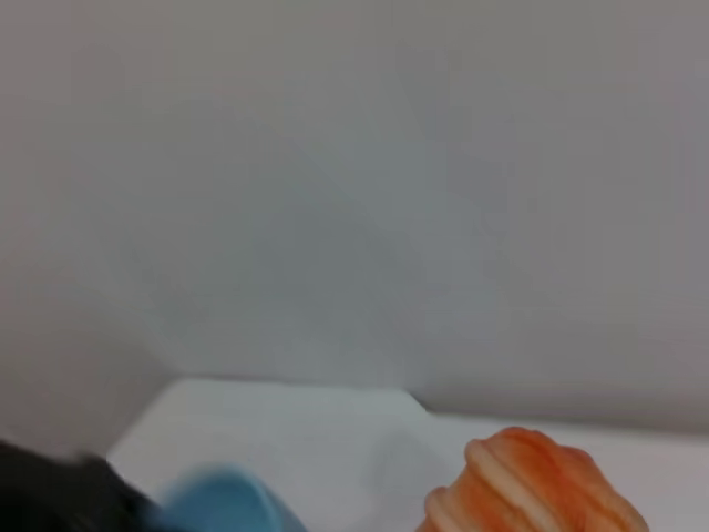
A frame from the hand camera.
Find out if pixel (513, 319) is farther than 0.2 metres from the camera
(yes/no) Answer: Yes
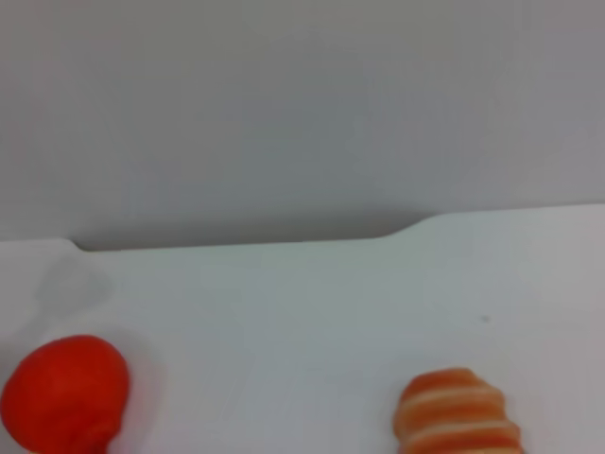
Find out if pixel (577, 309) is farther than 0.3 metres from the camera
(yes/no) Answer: Yes
